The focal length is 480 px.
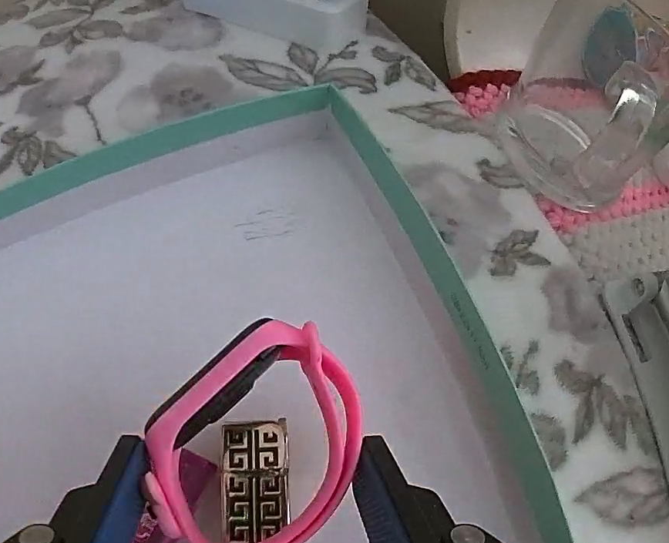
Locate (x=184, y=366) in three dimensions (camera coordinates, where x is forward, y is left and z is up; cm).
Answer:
(15.8, 5.2, -3.3)

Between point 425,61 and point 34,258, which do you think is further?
point 425,61

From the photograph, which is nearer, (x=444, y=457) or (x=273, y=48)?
(x=444, y=457)

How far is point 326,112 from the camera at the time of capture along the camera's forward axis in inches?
7.84

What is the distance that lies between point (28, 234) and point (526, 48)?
298mm

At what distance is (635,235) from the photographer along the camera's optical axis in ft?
0.742

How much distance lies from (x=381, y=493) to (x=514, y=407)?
0.063m

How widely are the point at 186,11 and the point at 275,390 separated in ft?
0.838

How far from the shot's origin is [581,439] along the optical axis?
0.519ft

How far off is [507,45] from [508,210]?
0.125 metres

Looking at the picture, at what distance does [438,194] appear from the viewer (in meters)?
0.207

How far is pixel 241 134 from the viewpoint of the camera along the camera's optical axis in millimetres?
193

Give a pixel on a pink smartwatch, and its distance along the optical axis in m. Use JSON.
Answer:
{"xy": [268, 440], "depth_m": 0.133}

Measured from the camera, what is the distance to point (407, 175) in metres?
0.210

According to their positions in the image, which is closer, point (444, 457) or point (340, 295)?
point (444, 457)

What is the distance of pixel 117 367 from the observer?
0.511 feet

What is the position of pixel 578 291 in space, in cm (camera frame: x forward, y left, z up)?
(19.0, -10.8, -0.6)

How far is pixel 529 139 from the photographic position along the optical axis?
9.12 inches

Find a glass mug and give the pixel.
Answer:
(615, 125)
